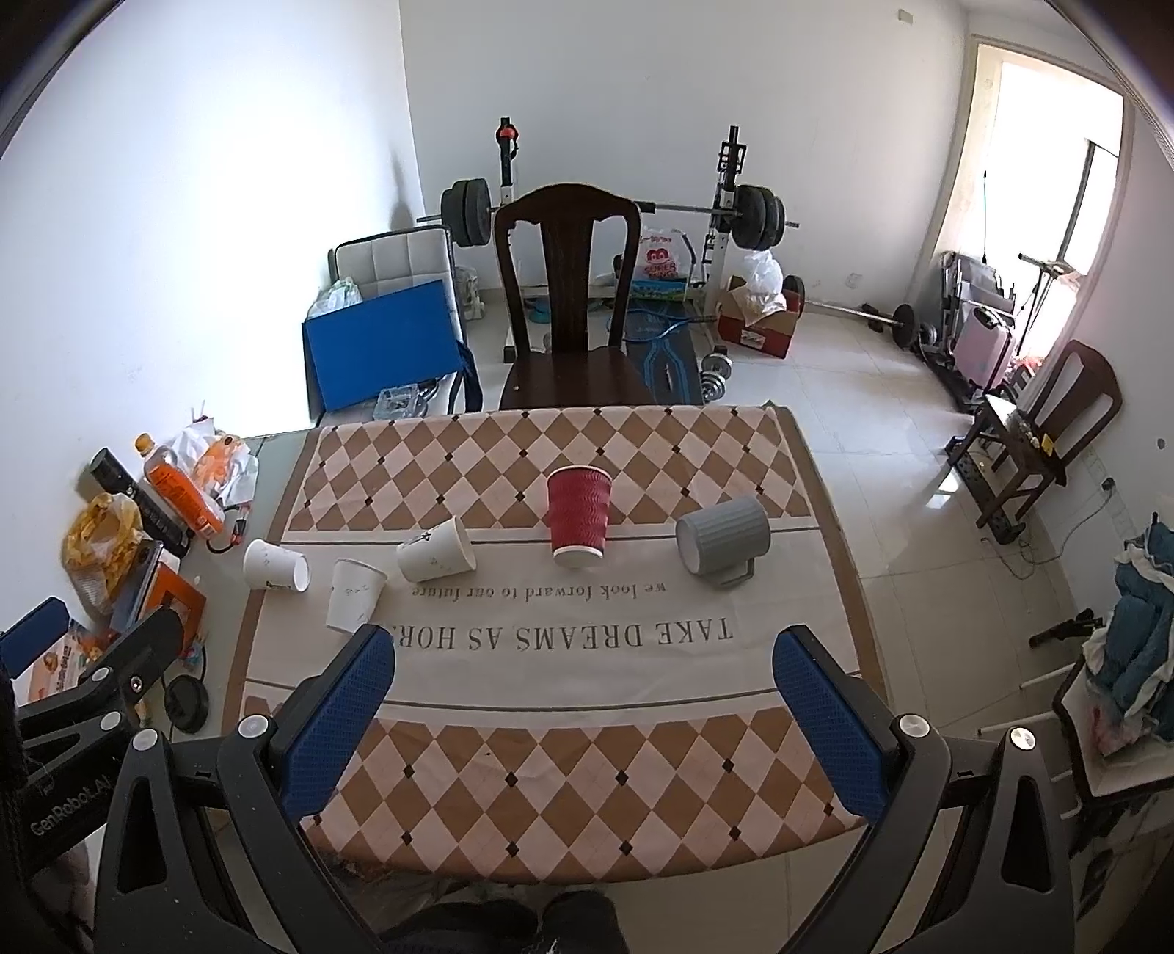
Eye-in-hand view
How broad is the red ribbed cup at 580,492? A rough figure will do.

78 millimetres

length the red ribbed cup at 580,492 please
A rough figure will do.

129 millimetres

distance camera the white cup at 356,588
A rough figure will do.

512 millimetres

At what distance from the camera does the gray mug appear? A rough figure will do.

538 millimetres

